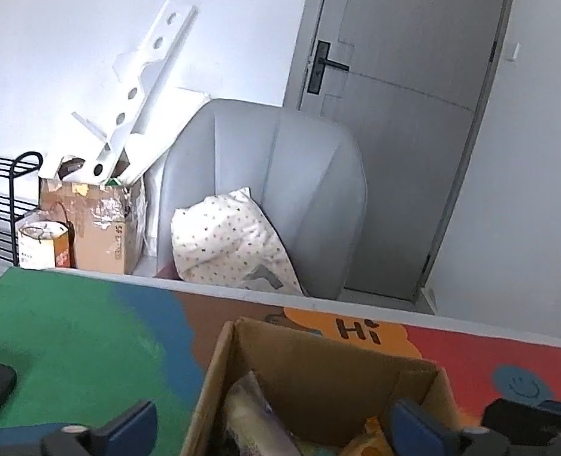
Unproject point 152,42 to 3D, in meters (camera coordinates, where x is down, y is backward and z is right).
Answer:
(-0.784, -1.683, -0.516)

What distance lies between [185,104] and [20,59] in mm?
846

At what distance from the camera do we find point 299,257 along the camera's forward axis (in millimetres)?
1059

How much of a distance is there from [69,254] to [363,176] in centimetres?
124.2

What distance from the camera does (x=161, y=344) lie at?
1.339ft

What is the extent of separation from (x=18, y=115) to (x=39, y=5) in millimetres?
534

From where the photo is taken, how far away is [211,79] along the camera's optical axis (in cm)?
180.1

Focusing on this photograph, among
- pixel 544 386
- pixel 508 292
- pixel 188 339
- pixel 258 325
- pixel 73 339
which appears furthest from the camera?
pixel 508 292

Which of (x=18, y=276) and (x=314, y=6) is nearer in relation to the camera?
(x=18, y=276)

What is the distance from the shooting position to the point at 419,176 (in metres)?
1.972

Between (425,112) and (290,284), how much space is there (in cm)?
124.0

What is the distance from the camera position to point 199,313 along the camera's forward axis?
47.5 cm

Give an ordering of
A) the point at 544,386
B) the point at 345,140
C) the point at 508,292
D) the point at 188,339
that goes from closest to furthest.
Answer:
the point at 188,339
the point at 544,386
the point at 345,140
the point at 508,292

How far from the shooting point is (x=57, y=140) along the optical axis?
5.504 feet

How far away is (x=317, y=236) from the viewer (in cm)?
104.2

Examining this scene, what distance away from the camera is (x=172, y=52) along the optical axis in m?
1.740

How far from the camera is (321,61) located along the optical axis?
1788 mm

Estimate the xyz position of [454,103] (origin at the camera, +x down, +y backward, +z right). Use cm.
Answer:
(-58.0, -184.9, 77.1)

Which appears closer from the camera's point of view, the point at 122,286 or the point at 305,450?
the point at 305,450

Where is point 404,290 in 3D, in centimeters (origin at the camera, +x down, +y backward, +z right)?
(30.5, -218.4, 62.8)

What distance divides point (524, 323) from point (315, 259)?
79.9 centimetres

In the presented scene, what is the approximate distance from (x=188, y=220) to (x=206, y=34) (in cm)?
114.9

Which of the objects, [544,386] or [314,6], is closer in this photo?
[544,386]
